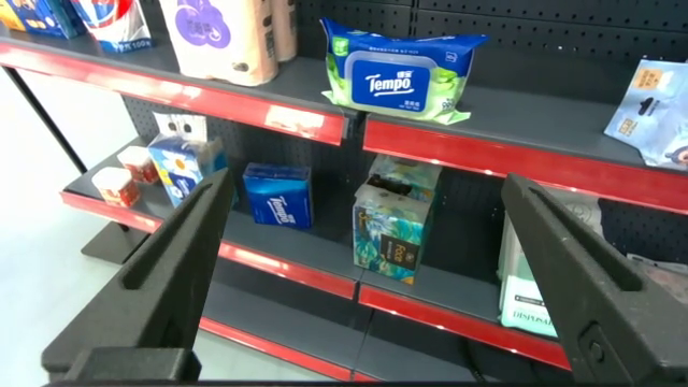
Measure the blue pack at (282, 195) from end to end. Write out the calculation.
True span ~ 14.8 cm
Opposite edges: (247, 193), (311, 198)
Span in pixels = sqrt((311 - 247)**2 + (198 - 193)**2) = 64 px
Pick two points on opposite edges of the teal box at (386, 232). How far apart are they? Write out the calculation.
True span ~ 13.3 cm
Opposite edges: (354, 223), (423, 244)
Span in pixels = sqrt((423 - 354)**2 + (244 - 223)**2) = 72 px
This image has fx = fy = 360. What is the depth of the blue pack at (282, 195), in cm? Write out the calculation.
Depth = focal length * true span / span in pixels = 360 * 14.8 / 64 = 83.2 cm
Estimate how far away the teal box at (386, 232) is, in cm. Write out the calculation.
Depth = focal length * true span / span in pixels = 360 * 13.3 / 72 = 66.5 cm
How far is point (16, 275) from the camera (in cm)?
175.0
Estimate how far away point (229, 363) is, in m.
1.166
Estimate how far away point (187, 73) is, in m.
0.549
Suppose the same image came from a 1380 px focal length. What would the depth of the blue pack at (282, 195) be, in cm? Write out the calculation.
Depth = focal length * true span / span in pixels = 1380 * 14.8 / 64 = 319.1 cm
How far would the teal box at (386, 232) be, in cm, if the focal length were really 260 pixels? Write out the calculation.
Depth = focal length * true span / span in pixels = 260 * 13.3 / 72 = 48.0 cm
